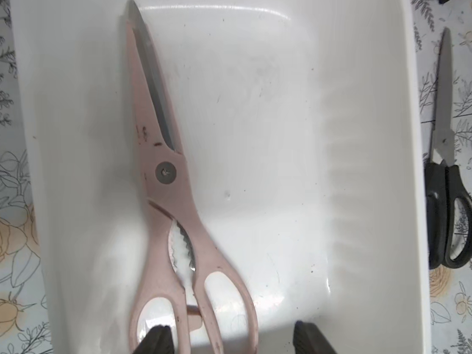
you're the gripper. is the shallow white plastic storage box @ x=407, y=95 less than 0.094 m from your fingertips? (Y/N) N
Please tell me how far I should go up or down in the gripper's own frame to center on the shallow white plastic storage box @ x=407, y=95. 0.058 m up
